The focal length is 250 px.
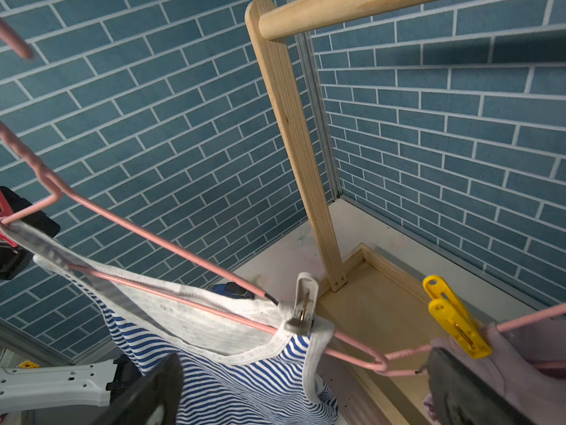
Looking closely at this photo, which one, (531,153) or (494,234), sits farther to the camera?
(494,234)

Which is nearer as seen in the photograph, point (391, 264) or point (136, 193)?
point (391, 264)

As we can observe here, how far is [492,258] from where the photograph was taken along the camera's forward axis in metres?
0.556

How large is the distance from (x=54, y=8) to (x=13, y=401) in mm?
669

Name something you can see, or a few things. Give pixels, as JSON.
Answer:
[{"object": "grey clothespin", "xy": [301, 303]}]

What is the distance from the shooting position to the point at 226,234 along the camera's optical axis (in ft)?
2.856

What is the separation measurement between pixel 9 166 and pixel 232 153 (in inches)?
18.77

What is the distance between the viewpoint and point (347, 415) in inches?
17.70

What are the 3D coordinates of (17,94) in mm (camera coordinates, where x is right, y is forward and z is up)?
(-518, 531, 214)

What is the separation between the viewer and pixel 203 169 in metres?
0.756

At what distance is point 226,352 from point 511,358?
0.234 metres

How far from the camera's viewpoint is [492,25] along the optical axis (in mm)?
368

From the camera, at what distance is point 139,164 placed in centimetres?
67.4

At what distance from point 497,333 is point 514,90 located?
1.402ft

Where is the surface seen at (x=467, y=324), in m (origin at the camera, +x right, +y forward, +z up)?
(0.108, 0.138, -0.061)

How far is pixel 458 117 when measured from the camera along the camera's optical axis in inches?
18.78

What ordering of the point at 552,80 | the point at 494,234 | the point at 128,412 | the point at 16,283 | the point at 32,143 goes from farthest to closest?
the point at 16,283
the point at 32,143
the point at 494,234
the point at 552,80
the point at 128,412

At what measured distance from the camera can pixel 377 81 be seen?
0.602 m
